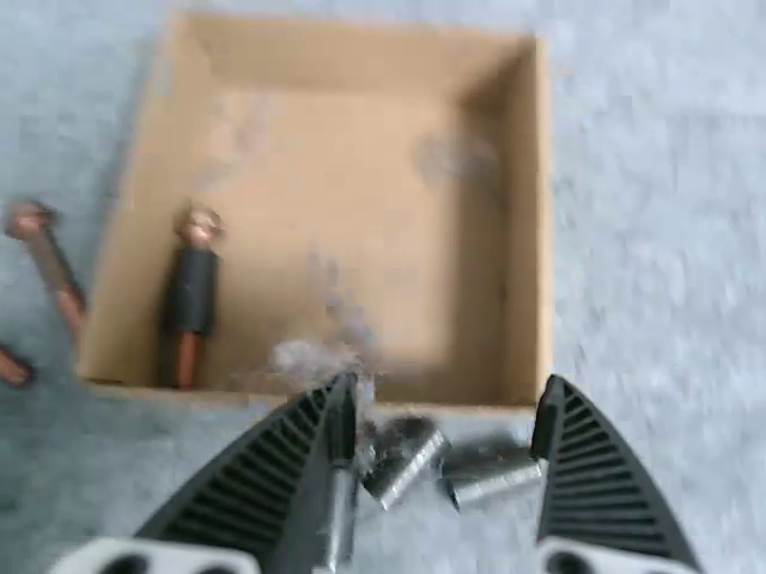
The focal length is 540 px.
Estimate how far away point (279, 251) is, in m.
0.24
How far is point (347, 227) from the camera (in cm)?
24.9
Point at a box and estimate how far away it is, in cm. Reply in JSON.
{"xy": [526, 215], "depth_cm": 22.2}
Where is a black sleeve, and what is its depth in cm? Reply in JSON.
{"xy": [190, 293], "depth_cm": 21.6}
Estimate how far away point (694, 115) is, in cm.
28.3
